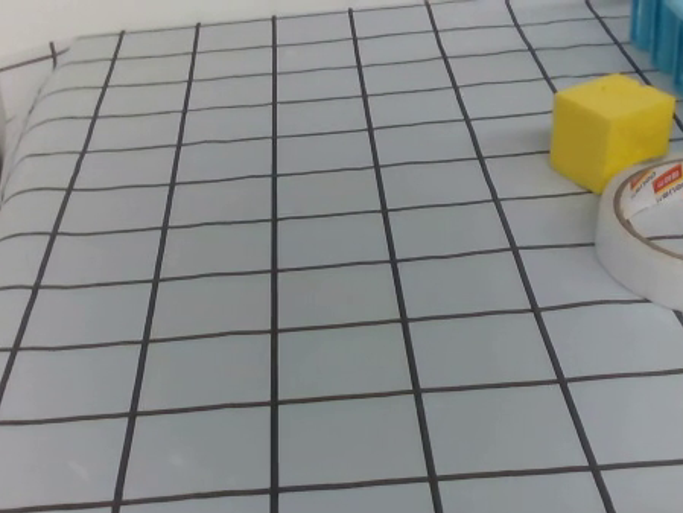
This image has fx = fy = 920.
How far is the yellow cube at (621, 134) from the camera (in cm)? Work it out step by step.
Actual span ≈ 5.1 cm
Endpoints: (553, 129), (668, 138)
Span in pixels = √((668 − 553)² + (138 − 129)²) = 115 px
Depth = focal length × actual span / span in pixels = 920 × 5.1 / 115 = 40.8 cm
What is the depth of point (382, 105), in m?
0.52
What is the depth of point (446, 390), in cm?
33.1
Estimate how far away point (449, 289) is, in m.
0.38
